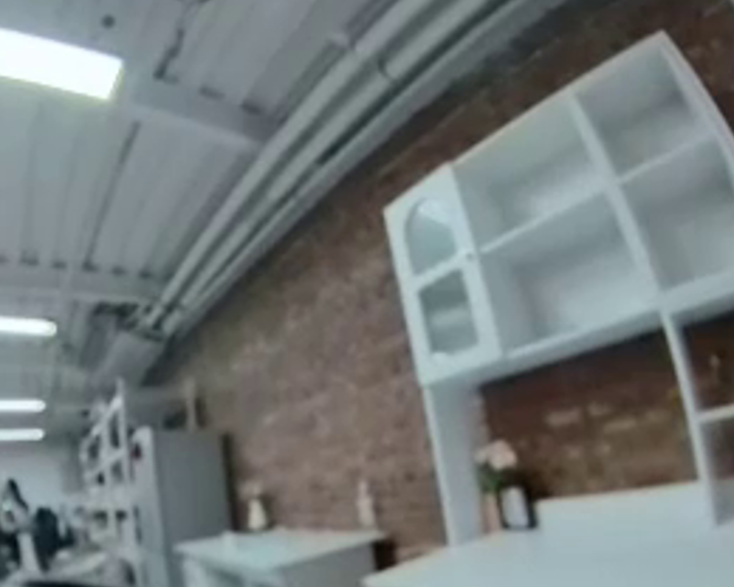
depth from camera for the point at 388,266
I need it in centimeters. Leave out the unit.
194.6

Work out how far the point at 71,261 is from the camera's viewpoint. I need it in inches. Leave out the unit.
114.8

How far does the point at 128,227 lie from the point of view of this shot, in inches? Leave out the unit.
109.5

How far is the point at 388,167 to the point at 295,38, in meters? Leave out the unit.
0.741

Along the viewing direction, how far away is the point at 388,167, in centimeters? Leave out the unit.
205.6

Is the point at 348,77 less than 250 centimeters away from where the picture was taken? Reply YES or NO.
YES

